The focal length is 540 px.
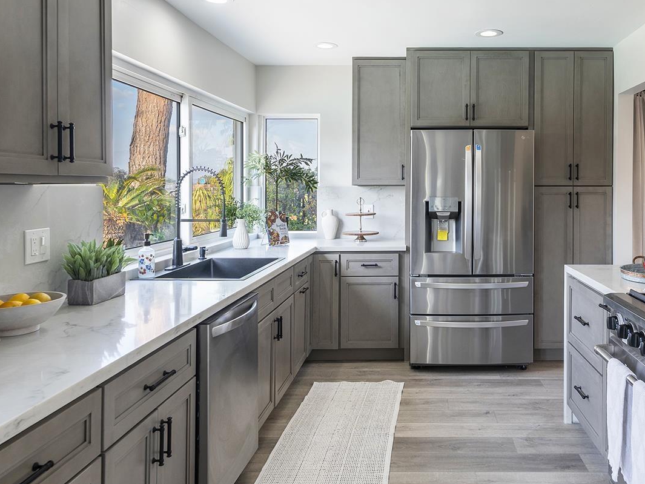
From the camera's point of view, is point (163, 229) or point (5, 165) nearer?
point (5, 165)

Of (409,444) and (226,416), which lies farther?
(409,444)

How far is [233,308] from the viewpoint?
8.22ft

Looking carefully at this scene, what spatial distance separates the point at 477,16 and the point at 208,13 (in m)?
1.71

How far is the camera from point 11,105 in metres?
1.75

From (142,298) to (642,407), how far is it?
6.36 ft

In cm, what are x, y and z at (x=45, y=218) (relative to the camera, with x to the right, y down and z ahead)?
(-103, -11, 241)

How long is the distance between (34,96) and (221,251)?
2.27 m

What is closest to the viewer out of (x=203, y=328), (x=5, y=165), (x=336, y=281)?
(x=5, y=165)

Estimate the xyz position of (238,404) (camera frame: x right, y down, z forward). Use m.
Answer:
(-0.32, 0.69, 2.59)

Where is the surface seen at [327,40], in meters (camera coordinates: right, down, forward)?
(0.06, -1.52, 4.04)

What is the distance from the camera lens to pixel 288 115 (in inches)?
197

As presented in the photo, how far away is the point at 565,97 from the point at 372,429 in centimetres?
280

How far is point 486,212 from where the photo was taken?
12.8 ft

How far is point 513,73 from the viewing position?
3.95 meters

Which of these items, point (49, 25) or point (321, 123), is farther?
point (321, 123)

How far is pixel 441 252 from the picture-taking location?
4032 millimetres

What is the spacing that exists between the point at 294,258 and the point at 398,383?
1127mm

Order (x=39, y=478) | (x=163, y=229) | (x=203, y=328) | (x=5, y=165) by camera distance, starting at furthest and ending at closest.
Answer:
(x=163, y=229), (x=203, y=328), (x=5, y=165), (x=39, y=478)

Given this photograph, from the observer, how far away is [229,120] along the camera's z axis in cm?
474

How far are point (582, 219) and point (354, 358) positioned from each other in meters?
2.12

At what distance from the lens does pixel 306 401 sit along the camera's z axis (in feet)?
11.8

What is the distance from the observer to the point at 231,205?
4409 mm
